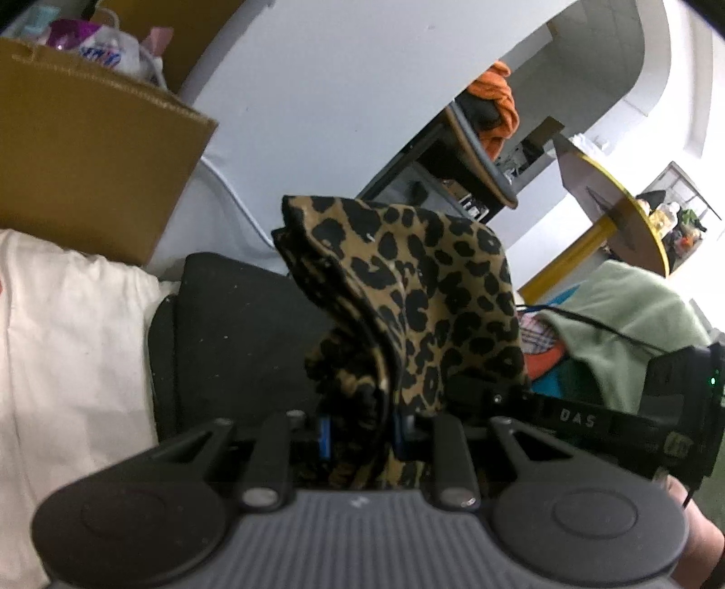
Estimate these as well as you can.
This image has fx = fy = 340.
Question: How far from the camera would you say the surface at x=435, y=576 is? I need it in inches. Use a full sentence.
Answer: The surface at x=435, y=576 appears at a camera distance of 1.5 in.

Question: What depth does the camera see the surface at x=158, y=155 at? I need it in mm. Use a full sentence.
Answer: The estimated depth of the surface at x=158, y=155 from the camera is 245 mm.

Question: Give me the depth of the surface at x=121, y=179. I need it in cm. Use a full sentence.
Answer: In this image, the depth of the surface at x=121, y=179 is roughly 24.9 cm.

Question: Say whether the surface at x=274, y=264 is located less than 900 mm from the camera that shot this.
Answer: yes

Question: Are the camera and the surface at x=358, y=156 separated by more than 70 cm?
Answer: no

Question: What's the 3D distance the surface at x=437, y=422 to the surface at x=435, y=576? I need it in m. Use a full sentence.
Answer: Taking depth into account, the surface at x=437, y=422 and the surface at x=435, y=576 are 0.057 m apart.

